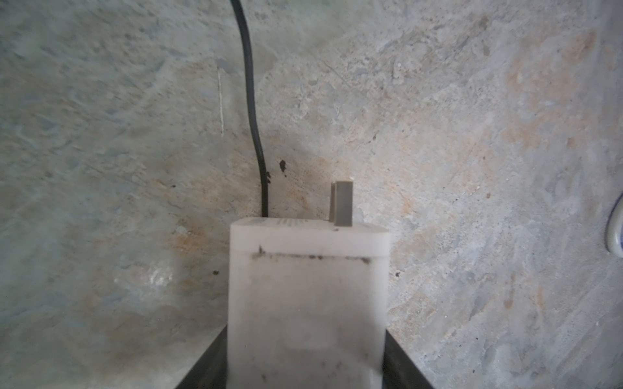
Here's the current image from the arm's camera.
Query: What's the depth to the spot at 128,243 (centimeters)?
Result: I'd say 8.6 centimeters.
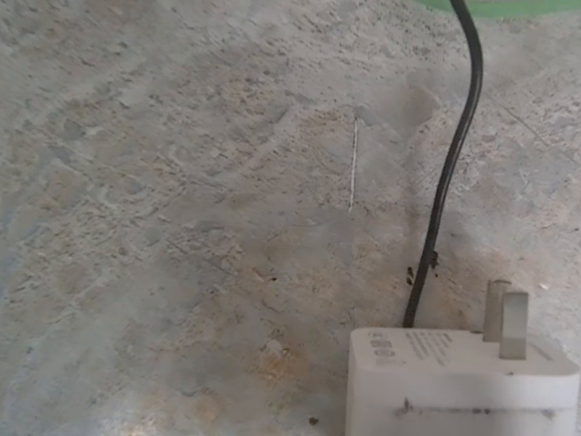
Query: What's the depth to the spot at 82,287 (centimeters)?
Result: I'd say 13.7 centimeters.
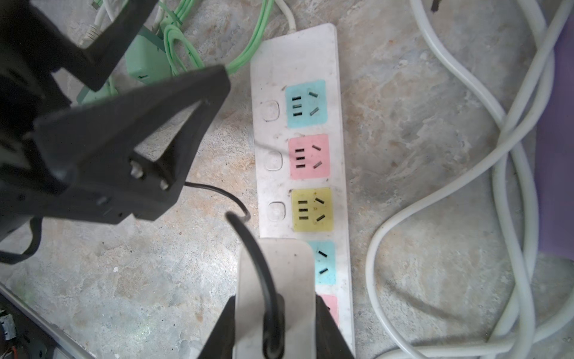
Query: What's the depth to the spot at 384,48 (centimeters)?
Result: I'd say 18.3 centimeters.
